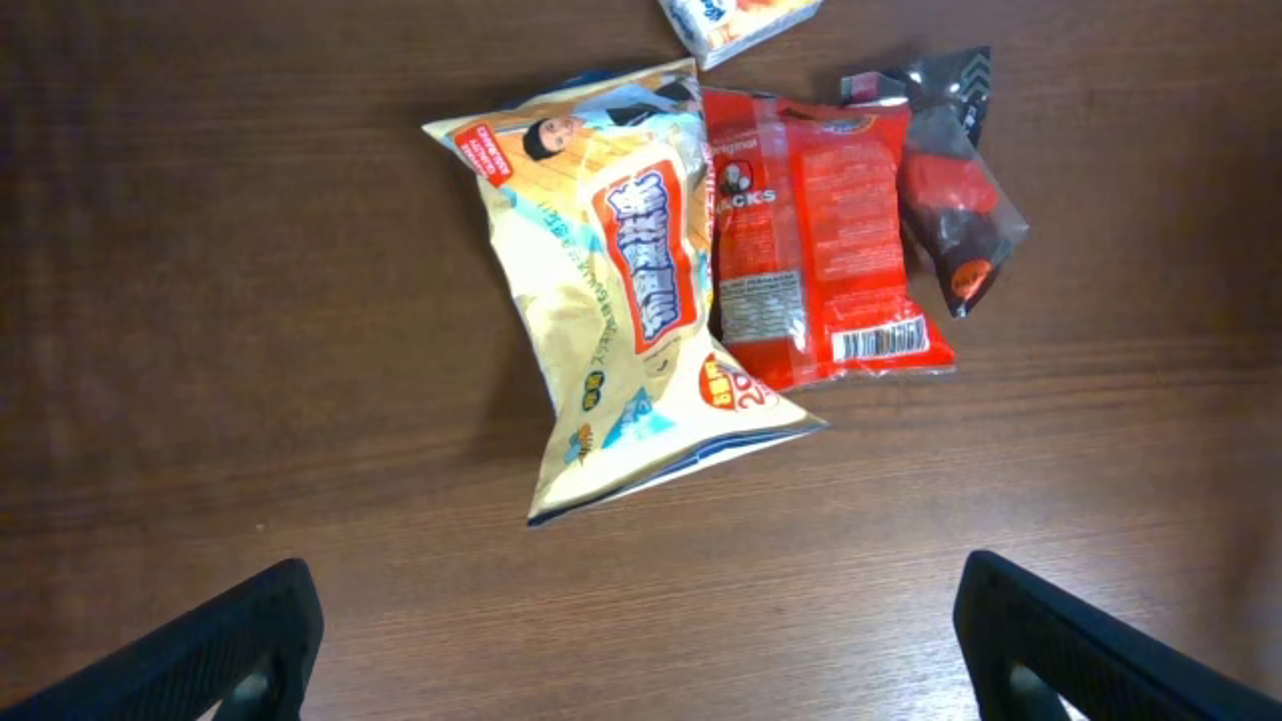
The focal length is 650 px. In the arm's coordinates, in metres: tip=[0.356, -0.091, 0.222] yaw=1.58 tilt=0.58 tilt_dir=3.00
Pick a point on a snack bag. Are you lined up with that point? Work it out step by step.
Snack bag: at (585, 159)
Where the gripper would land: (597, 489)
Offset right in the image ≈ -0.008 m
Offset up in the image ≈ 0.143 m
Image right, in the arm's axes = (cos(yaw), sin(yaw)) = (cos(1.58), sin(1.58)) = (-0.009, 1.000)
Image up, in the arm's axes = (-sin(yaw), cos(yaw)) = (-1.000, -0.009)
Move = offset right × image right + offset up × image up = -0.008 × (-0.009, 1.000) + 0.143 × (-1.000, -0.009) = (-0.143, -0.009) m
New position = tip + move = (0.356, -0.091) + (-0.143, -0.009) = (0.213, -0.100) m
Length of the move = √((-0.143)² + (-0.009)²) = 0.143 m
Lined up (within 0.02 m)? 0.143 ≥ 0.02, so no
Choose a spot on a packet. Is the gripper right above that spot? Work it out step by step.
Packet: at (964, 219)
Where the gripper would land: (597, 489)
Offset right in the image ≈ 0.184 m
Offset up in the image ≈ 0.133 m
Image right, in the arm's axes = (cos(yaw), sin(yaw)) = (cos(1.58), sin(1.58)) = (-0.009, 1.000)
Image up, in the arm's axes = (-sin(yaw), cos(yaw)) = (-1.000, -0.009)
Move = offset right × image right + offset up × image up = 0.184 × (-0.009, 1.000) + 0.133 × (-1.000, -0.009) = (-0.135, 0.183) m
New position = tip + move = (0.356, -0.091) + (-0.135, 0.183) = (0.221, 0.092) m
Length of the move = √((-0.135)² + 0.183²) = 0.227 m
Lined up (within 0.02 m)? 0.227 ≥ 0.02, so no
